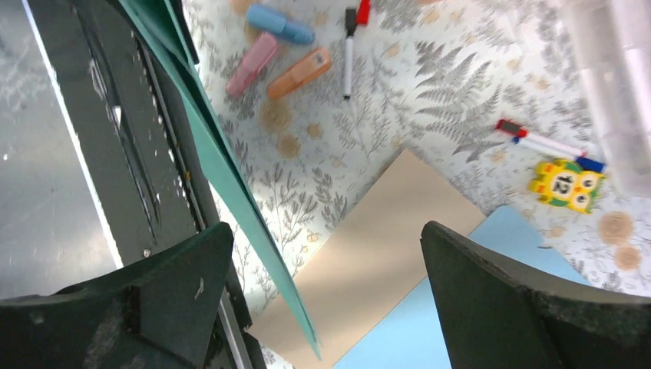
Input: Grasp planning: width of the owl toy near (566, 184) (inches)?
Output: Roughly 2.8 in.
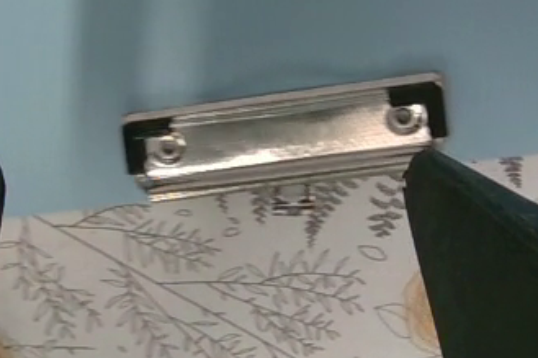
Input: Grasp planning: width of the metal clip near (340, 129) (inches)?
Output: Roughly 1.1 in.
